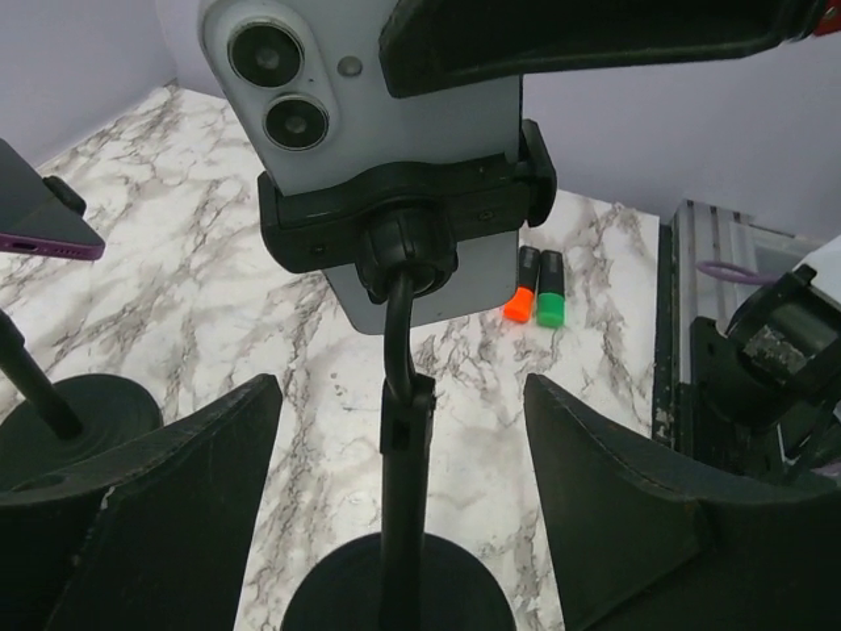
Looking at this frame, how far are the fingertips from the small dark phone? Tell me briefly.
19.1 cm away.
